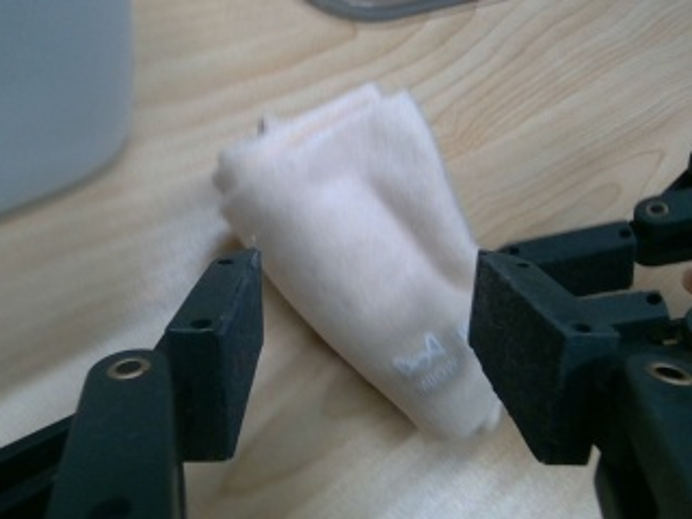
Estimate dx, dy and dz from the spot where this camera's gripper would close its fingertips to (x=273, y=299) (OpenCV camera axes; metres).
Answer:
(-0.025, 0.004, 0.020)

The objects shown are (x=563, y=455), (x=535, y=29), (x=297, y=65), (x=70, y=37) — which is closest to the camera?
(x=563, y=455)

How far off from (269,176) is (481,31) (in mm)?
195

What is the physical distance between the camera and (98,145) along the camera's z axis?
0.121 m

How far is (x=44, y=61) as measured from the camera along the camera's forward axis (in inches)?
3.47

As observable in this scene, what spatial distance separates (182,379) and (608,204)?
198 mm

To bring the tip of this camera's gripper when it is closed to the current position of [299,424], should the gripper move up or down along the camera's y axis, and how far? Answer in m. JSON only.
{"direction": "down", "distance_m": 0.035}

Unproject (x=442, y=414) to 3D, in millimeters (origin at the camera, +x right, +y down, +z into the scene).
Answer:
(21, 34, 105)

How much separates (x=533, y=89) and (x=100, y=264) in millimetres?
207

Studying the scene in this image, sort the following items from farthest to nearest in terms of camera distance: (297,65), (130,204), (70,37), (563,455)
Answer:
(297,65)
(130,204)
(70,37)
(563,455)

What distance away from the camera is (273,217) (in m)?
0.096

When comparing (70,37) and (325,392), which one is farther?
(325,392)

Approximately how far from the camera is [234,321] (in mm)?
74

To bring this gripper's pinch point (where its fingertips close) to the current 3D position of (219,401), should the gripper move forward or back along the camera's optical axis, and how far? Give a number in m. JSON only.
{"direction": "back", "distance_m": 0.046}

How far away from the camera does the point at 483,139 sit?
19.9 centimetres

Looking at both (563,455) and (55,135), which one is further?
(55,135)

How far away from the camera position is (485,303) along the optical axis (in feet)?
0.291

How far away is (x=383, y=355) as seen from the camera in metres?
0.103

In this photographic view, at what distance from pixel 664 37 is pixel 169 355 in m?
0.369

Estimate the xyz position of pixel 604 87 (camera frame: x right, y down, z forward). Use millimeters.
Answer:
(136, -91, 253)

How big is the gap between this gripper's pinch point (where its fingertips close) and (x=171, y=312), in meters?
0.051

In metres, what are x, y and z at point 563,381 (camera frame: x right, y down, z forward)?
(0.030, 0.017, 0.066)

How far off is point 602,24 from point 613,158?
0.396 feet

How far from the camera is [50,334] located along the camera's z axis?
11.0cm

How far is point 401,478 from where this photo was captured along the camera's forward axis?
12.1 cm

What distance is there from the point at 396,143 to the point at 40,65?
2.91 inches

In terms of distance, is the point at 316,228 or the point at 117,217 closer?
the point at 316,228
